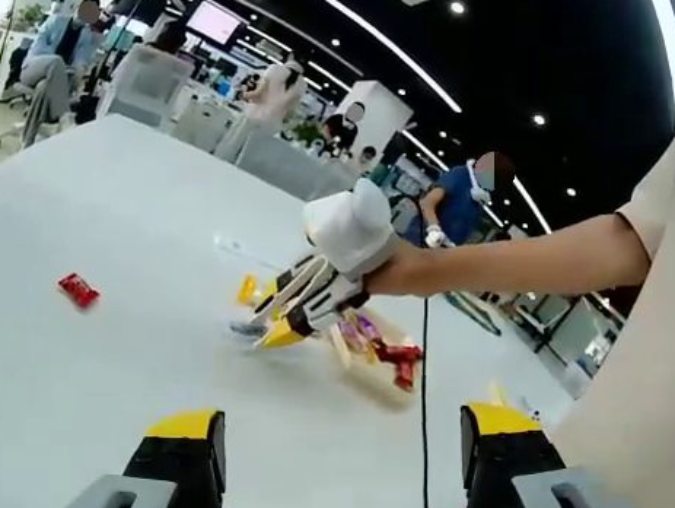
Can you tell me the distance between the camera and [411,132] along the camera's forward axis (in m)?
5.379

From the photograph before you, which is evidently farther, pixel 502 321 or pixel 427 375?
pixel 502 321

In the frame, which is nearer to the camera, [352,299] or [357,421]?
[352,299]

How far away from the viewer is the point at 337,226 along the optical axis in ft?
0.852

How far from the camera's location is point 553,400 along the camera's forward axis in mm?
964

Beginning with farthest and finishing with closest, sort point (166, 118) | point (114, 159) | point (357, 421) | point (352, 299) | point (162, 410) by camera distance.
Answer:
point (166, 118) → point (114, 159) → point (357, 421) → point (352, 299) → point (162, 410)

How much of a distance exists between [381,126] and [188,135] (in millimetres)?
3817

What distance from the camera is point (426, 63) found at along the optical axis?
3.594 m

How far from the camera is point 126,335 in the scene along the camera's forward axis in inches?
9.73

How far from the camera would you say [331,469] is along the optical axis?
25.8cm

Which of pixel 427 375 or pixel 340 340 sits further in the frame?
pixel 427 375

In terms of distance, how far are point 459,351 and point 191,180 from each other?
849 mm

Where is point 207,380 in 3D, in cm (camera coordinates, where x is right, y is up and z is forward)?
(-13.0, -12.5, 27.2)

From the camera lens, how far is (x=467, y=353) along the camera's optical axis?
2.669ft

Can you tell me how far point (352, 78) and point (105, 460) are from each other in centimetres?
649.3

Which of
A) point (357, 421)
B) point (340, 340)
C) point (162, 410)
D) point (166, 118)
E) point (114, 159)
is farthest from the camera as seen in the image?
point (166, 118)

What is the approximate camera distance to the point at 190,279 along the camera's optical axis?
0.388 m

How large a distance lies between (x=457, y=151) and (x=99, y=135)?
5.509m

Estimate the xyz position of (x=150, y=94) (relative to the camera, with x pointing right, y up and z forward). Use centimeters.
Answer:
(-119.0, 103.8, 152.5)

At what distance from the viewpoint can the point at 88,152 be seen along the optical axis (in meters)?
0.467

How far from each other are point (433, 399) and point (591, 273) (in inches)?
14.27

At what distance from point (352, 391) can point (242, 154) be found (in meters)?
1.003

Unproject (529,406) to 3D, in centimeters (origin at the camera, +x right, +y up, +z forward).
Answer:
(60.2, -46.7, 74.0)
